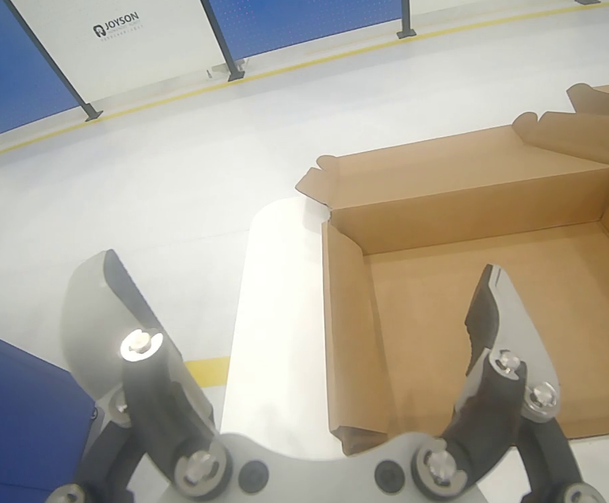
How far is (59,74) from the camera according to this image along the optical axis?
9.894 feet

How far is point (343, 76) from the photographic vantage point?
242.0 cm

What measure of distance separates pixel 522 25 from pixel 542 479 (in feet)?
10.615

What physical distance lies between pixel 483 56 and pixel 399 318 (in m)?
2.525

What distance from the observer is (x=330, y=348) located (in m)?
0.260

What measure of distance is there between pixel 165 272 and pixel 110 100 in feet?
8.888

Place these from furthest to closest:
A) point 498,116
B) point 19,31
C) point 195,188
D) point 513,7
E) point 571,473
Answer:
point 19,31 → point 513,7 → point 195,188 → point 498,116 → point 571,473

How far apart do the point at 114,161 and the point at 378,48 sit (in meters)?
2.283

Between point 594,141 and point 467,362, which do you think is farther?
point 594,141

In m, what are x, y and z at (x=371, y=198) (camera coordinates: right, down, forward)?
(0.079, -0.062, 0.380)

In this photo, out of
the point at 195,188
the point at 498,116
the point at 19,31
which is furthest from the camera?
the point at 19,31

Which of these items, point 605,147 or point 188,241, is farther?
point 188,241

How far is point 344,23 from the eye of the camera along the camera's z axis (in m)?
2.605

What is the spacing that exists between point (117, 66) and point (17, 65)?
95.7 centimetres

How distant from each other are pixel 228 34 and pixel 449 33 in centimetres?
181.7

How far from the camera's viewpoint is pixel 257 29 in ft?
8.760

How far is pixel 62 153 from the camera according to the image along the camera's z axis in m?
2.927

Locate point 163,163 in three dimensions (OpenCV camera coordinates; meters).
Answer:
(-0.970, -0.604, 2.280)

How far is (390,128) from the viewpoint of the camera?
1829 mm

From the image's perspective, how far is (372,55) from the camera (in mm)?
2533

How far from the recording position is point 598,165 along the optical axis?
319mm

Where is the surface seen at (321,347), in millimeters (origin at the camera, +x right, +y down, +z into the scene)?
(19, 101, 340)

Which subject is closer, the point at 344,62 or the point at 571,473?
the point at 571,473
